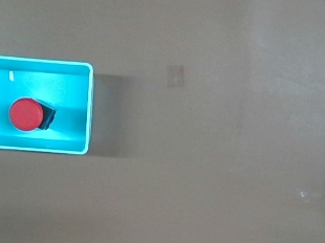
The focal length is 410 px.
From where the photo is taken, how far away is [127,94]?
1.822 ft

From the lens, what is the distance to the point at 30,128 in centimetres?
47.3

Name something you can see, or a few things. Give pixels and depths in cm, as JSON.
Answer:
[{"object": "red button", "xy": [31, 115], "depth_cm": 47.0}]

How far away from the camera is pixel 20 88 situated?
0.548 metres

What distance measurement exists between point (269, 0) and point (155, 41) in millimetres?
163

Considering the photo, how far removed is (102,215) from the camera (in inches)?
21.93

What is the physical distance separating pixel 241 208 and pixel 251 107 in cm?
14.3

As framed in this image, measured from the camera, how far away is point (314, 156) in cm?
57.0

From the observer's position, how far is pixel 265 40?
562 mm

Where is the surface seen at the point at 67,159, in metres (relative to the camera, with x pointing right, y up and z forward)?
(-0.130, -0.053, 0.553)

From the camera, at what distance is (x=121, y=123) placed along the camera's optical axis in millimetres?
556

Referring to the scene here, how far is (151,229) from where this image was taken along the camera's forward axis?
56.1 cm

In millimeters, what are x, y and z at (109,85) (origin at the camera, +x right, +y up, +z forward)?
(-71, 48, 554)

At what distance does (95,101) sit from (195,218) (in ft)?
0.700

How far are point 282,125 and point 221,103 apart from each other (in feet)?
0.297
